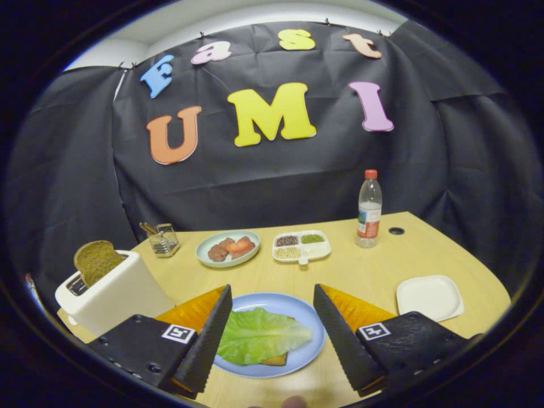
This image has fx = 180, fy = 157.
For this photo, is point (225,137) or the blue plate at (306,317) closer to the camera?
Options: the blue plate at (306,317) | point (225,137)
the blue plate at (306,317)
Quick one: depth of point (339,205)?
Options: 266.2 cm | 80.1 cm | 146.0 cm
80.1 cm
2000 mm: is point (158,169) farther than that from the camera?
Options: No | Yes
No
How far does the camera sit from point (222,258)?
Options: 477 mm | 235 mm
477 mm
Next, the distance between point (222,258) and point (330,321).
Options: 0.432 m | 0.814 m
0.432 m
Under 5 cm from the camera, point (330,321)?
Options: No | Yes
No
